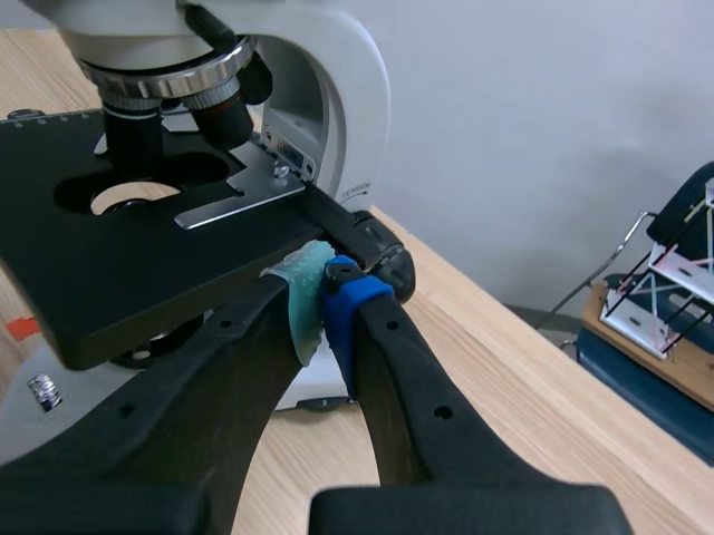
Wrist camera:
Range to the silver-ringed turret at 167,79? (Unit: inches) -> 5.8 in.
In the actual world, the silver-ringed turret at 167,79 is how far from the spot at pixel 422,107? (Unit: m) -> 0.977 m.
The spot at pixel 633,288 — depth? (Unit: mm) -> 945 mm.
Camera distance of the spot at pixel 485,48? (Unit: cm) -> 95.3 cm.
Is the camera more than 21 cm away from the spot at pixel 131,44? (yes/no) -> No.
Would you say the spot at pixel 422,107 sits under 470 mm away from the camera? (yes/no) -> No.
